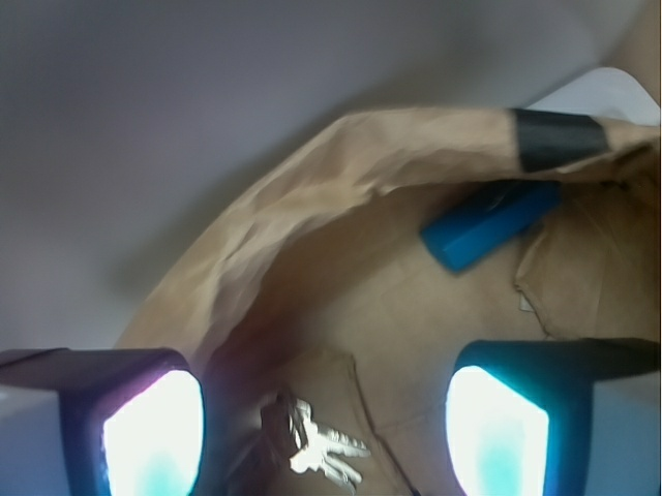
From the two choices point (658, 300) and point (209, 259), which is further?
point (658, 300)

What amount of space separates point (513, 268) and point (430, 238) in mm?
47

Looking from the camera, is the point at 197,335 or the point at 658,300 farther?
the point at 658,300

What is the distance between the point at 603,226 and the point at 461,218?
74 millimetres

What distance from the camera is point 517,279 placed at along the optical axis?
0.17m

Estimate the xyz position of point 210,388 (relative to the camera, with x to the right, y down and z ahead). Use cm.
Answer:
(-5.6, 7.3, 18.1)

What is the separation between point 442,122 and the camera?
3.60 inches

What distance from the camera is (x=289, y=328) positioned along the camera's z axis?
0.598ft

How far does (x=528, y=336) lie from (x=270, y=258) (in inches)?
5.60

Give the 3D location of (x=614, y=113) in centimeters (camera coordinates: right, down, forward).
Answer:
(16.8, -7.8, 17.3)

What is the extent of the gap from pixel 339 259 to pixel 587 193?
0.13 meters

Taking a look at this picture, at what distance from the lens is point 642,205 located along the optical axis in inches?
5.67

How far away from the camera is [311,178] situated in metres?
0.11

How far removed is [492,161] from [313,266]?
0.331 feet

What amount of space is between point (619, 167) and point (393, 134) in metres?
0.08

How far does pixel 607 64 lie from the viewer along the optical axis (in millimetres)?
177

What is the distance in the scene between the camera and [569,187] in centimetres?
16.3

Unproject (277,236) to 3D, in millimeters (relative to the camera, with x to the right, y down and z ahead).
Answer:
(-10, -5, 97)

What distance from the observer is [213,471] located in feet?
0.57

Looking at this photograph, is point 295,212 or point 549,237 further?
point 549,237

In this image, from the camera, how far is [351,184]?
0.11 meters
